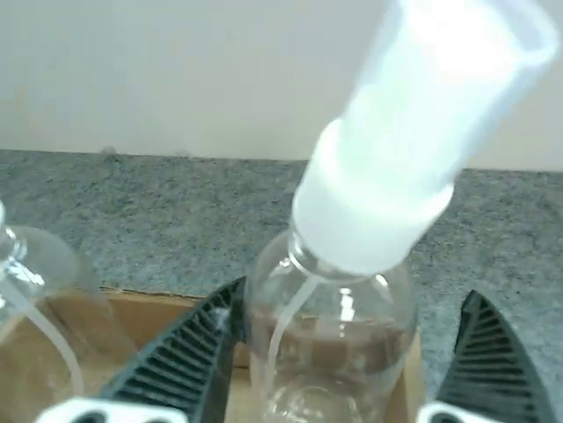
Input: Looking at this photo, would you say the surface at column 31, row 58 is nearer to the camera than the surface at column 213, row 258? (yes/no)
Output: no
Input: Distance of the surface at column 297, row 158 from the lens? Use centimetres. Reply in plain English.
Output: I'd say 29.5 cm.
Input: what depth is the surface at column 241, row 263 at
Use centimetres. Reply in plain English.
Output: The camera is 22.1 cm from the surface at column 241, row 263.
